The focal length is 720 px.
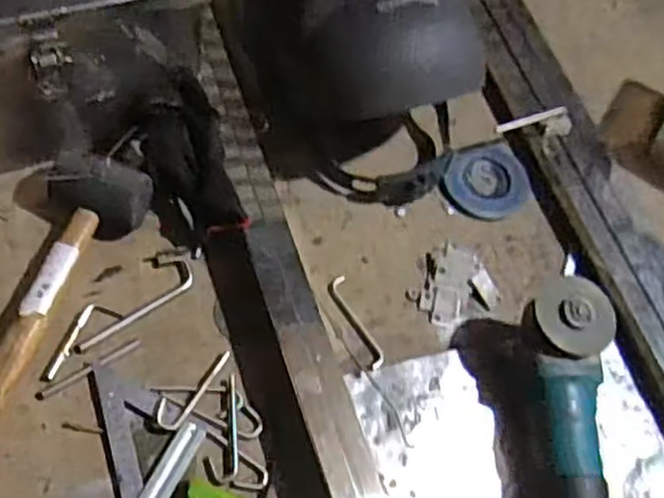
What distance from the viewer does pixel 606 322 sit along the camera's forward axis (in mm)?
679

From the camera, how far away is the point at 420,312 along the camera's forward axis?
0.75 meters

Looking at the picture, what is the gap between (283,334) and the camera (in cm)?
65.2

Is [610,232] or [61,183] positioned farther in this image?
[610,232]

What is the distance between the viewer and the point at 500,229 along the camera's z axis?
818 mm

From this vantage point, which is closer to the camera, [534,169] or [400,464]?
[400,464]

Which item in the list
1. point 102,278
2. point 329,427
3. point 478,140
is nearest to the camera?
point 329,427

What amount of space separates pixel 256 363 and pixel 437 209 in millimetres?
274

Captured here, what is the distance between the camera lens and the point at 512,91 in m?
0.86

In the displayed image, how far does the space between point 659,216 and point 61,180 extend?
0.63 m

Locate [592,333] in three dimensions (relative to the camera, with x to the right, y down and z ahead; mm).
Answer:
(229, 77, 681)

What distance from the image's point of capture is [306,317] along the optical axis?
2.225 feet

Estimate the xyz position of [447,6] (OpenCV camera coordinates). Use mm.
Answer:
(103, -223, 698)

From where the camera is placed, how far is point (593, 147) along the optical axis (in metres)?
0.83

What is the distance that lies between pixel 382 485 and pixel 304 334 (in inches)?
5.98

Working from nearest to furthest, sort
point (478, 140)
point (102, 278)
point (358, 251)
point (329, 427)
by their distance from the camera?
point (329, 427), point (102, 278), point (358, 251), point (478, 140)

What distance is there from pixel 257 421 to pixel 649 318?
0.40 meters

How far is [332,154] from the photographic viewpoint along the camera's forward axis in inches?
30.42

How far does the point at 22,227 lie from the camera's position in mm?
708

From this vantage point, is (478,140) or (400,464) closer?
(400,464)

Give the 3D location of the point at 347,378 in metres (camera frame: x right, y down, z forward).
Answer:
(0.013, 0.125, 0.697)

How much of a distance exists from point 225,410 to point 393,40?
0.39 m

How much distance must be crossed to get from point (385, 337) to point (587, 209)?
0.26 metres
